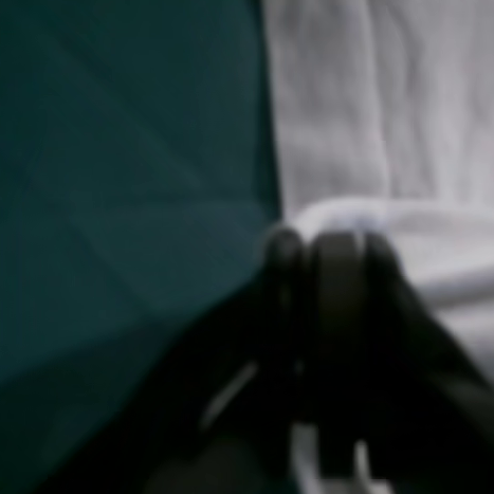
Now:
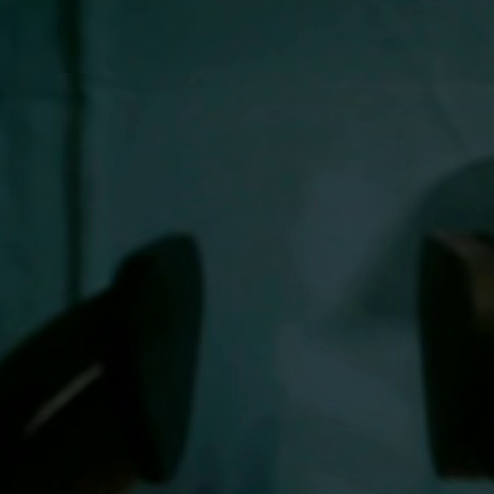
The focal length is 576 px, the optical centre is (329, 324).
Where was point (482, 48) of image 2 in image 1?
[127, 172]
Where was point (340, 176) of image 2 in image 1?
out of view
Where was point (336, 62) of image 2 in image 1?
out of view
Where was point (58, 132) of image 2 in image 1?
out of view
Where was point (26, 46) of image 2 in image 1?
out of view
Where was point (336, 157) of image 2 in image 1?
out of view
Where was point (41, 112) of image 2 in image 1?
out of view
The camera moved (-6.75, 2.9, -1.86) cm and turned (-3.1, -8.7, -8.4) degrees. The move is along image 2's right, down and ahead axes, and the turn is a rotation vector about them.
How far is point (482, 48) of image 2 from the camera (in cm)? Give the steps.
Same point in image 1: (127, 172)
Lens distortion: small
Without the rotation = (127, 172) rotated by (3.1, 8.7, 8.4) degrees = (244, 123)
Disparity in x = 244 - 482 = -238 px
Pixels from centre = 244 - 329 = -85 px
Depth = (focal length * move right - pixels from centre * move ahead) / disparity = (576 * (-6.75) - (-85) * (-1.86)) / (-238) = (-3888 - 158.1) / (-238) = -4046.1 / (-238) = 17.0 cm
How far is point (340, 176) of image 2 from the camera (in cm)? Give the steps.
Same point in image 1: out of view, so can't triangulate
Depth by eye ~ 16.8 cm
